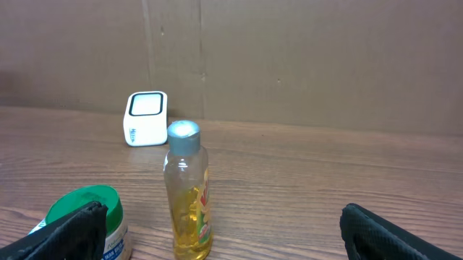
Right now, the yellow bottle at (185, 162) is 13.7 centimetres from the gripper tips.
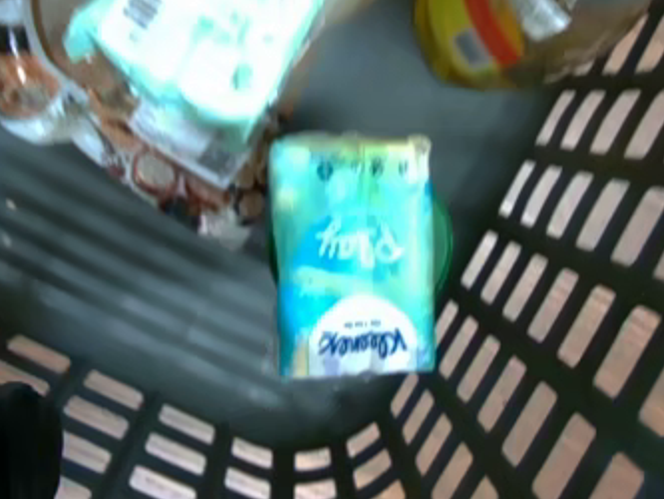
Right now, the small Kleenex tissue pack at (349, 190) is 10.8 centimetres from the gripper tips.
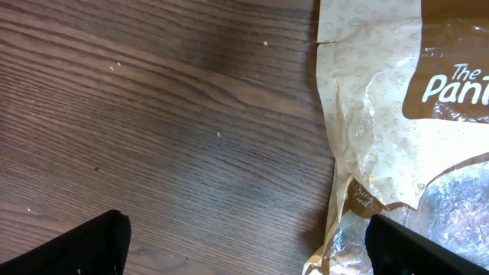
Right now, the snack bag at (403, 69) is 9.8 centimetres from the gripper tips.
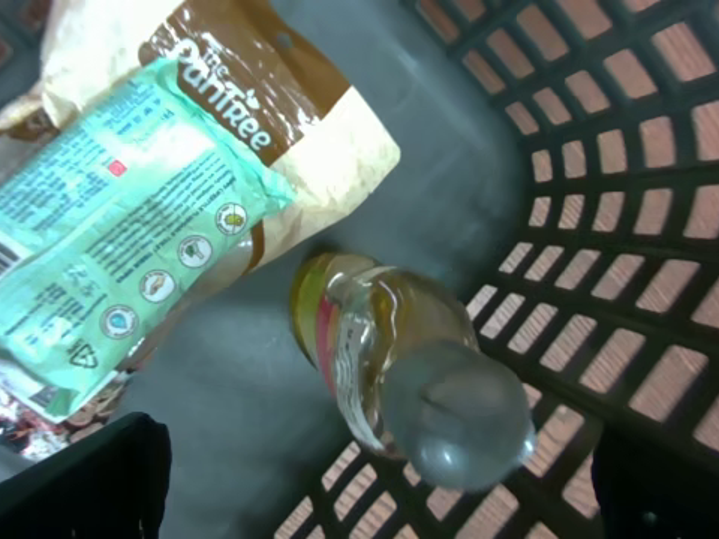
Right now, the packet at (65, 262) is 14.4 centimetres from the gripper tips.
